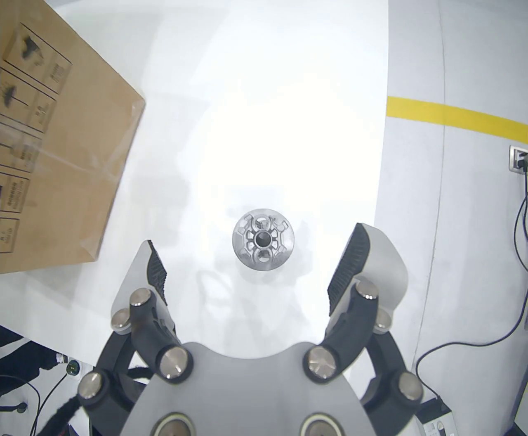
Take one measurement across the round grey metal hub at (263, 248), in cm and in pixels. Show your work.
Real span: about 5.9 cm
Edges: (263, 209), (263, 270)
Span in the image = 270 - 209 = 61 px
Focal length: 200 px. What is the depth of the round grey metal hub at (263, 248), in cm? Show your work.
Distance = focal length * real span / span in the image = 200 * 5.9 / 61 = 19.3 cm
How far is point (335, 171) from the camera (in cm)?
24.0
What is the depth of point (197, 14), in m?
0.266
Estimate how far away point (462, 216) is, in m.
0.781
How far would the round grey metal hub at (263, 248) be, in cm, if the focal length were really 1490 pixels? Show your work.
Distance = focal length * real span / span in the image = 1490 * 5.9 / 61 = 144.1 cm
